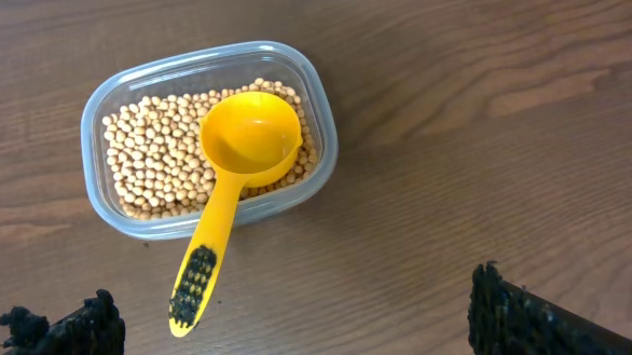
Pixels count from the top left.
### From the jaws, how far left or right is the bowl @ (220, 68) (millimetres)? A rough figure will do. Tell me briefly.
Approximately 45 millimeters to the left.

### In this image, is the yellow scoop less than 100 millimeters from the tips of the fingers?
Nope.

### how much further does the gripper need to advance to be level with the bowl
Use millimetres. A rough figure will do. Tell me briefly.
Approximately 188 millimeters.

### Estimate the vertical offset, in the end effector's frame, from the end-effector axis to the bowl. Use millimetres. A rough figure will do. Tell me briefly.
Just 48 millimeters up.

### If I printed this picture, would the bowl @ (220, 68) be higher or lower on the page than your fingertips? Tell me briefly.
In the picture, the bowl @ (220, 68) appears higher than the fingertips.

